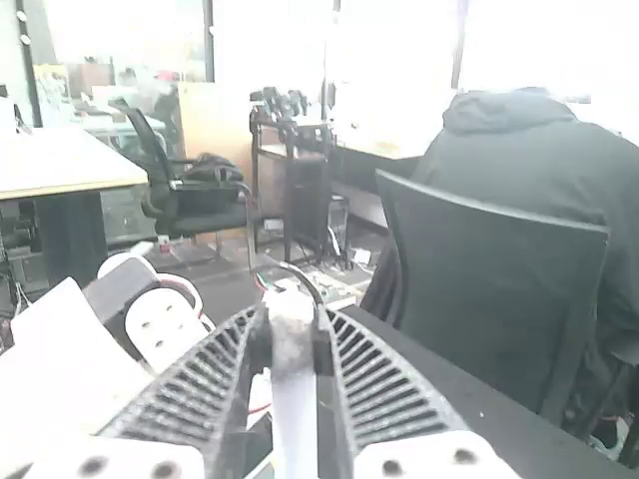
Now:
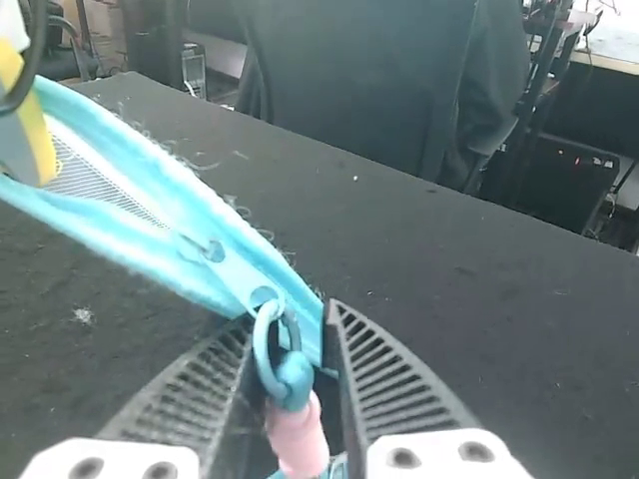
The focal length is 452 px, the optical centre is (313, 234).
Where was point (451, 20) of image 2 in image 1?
[585, 251]
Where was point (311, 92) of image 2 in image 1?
[444, 286]
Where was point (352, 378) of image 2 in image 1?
on the gripper
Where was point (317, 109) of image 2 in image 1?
[449, 301]
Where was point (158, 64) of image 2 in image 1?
[308, 212]
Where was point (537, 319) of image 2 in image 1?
out of view
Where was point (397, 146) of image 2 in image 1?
[530, 349]
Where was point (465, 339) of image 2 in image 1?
out of view
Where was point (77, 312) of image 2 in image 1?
out of view
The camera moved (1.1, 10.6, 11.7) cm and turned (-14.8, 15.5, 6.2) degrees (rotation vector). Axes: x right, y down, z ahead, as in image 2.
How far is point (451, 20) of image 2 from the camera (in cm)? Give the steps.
Match in image 1: (585, 251)
Lens distortion: small
Corrected for the turn = (585, 251) rotated by (14.8, -15.5, -6.2) degrees = (438, 116)
Disparity in y = 116 - 20 = 96 px
Pixels from centre = 116 - 234 = -118 px
Depth = (focal length · move down - pixels from centre · move ahead) / disparity = (452 · 10.6 - (-118) · 11.7) / 96 = (4791.2 - (-1380.6)) / 96 = 6171.8 / 96 = 64.3 cm
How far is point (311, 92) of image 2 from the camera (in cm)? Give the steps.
Match in image 1: (444, 286)
Lens distortion: small
Corrected for the turn = (444, 286) rotated by (14.8, -15.5, -6.2) degrees = (317, 161)
Disparity in y = 161 - 92 = 69 px
Pixels from centre = 161 - 234 = -73 px
Depth = (focal length · move down - pixels from centre · move ahead) / disparity = (452 · 10.6 - (-73) · 11.7) / 69 = (4791.2 - (-854.1)) / 69 = 5645.3 / 69 = 81.8 cm
